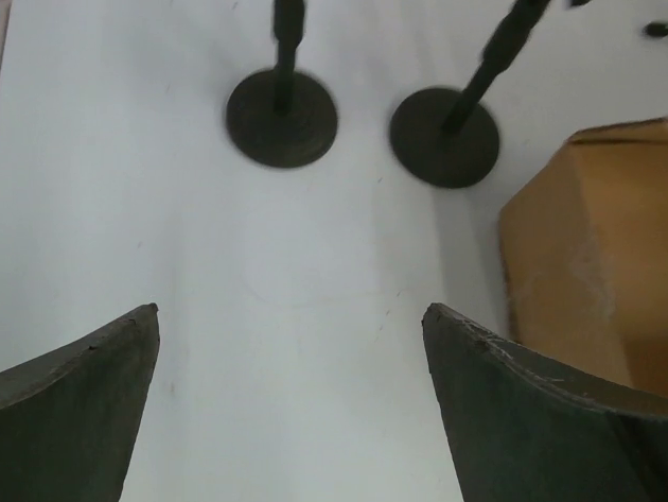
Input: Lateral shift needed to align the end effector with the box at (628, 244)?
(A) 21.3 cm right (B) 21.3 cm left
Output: (A) 21.3 cm right
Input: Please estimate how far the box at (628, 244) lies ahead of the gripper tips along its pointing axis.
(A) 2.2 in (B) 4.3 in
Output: (B) 4.3 in
